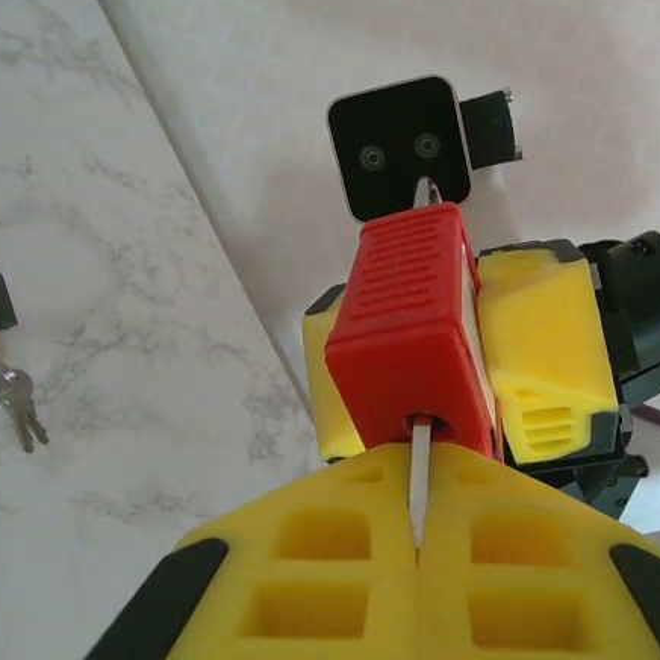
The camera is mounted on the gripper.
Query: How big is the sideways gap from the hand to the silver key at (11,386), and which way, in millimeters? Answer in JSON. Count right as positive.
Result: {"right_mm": -194}
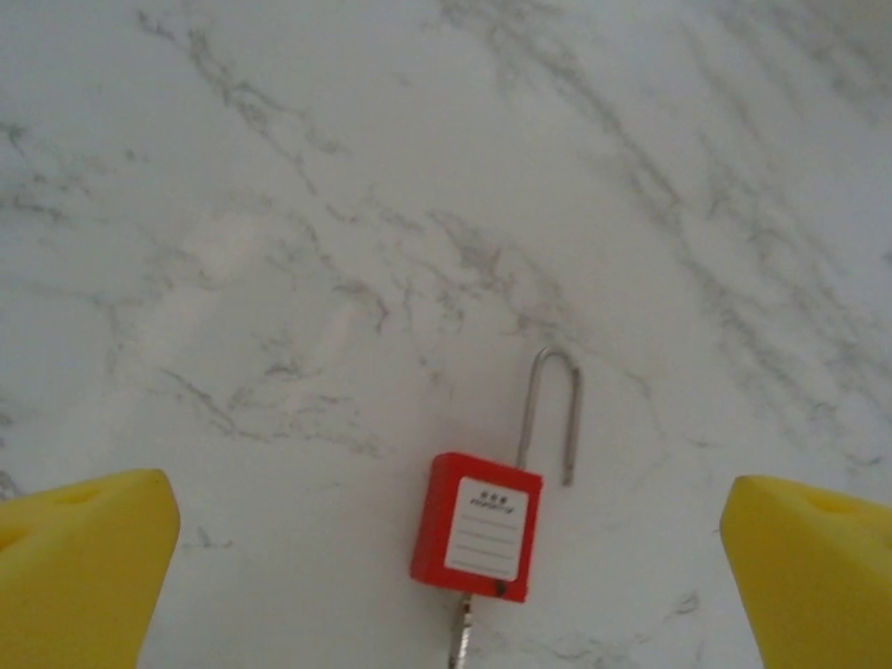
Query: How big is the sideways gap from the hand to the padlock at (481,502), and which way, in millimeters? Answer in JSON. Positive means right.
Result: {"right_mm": 11}
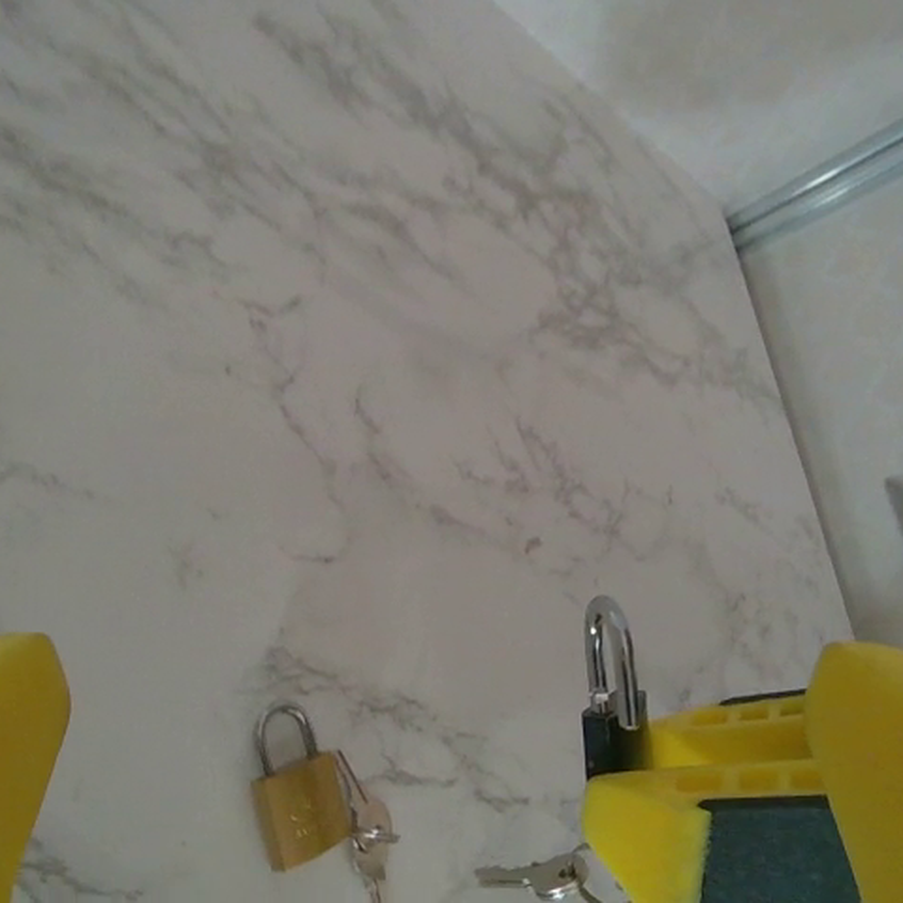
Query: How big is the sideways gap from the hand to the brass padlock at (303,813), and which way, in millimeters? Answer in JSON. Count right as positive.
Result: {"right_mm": -36}
